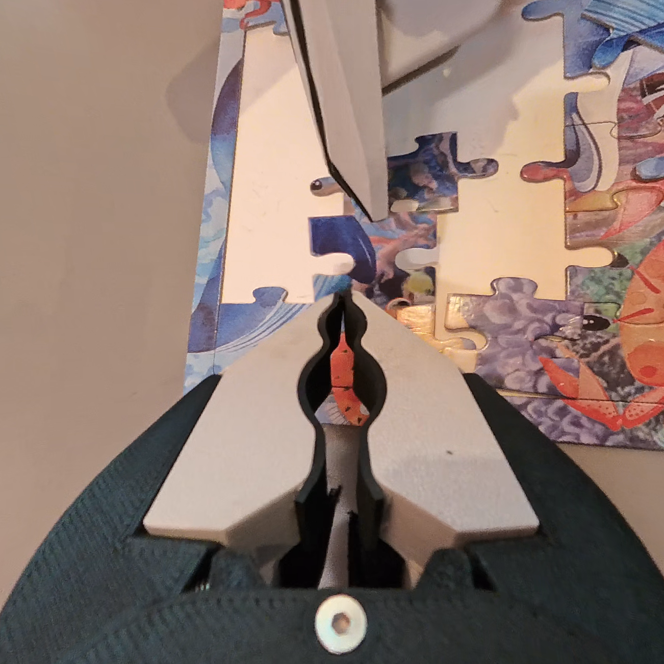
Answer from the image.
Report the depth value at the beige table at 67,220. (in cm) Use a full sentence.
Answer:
The range from the camera to the beige table at 67,220 is 21.8cm.
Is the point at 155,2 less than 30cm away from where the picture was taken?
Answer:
yep
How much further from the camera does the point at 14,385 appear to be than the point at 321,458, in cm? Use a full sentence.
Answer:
The distance from the camera to the point at 14,385 exceeds that to the point at 321,458 by 13.6cm.
